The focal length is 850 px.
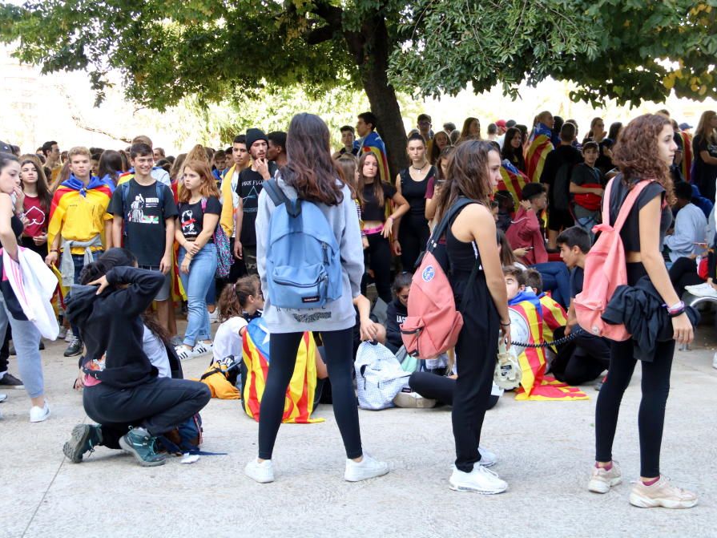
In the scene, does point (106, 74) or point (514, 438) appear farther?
point (106, 74)

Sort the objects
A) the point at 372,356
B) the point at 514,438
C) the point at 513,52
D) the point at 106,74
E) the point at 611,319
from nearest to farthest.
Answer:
the point at 611,319 < the point at 514,438 < the point at 372,356 < the point at 513,52 < the point at 106,74

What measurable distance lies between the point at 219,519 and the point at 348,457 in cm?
77

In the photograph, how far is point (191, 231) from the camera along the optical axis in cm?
794

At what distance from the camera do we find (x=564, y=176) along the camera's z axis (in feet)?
33.8

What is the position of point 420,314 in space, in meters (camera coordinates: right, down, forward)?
(0.30, 0.22, 4.09)

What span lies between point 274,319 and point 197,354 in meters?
3.72

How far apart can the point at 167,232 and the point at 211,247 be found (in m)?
0.43

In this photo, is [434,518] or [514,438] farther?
[514,438]

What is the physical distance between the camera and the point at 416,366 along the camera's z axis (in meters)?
6.22

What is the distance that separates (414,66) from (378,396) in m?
3.49

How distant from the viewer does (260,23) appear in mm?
10023

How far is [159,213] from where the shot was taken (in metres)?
7.71

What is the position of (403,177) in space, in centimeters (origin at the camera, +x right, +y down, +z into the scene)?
(46, -93, 862)

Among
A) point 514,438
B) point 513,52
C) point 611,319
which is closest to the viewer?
point 611,319

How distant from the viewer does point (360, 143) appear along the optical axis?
32.4ft

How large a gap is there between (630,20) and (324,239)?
178 inches

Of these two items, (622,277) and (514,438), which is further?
(514,438)

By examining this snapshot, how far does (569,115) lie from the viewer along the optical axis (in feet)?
100

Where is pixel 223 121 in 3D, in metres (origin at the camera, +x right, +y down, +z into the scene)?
(-4.39, -4.81, 27.73)

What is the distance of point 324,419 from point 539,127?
680 centimetres

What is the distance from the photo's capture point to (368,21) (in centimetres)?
967

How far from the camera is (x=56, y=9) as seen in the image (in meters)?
9.35
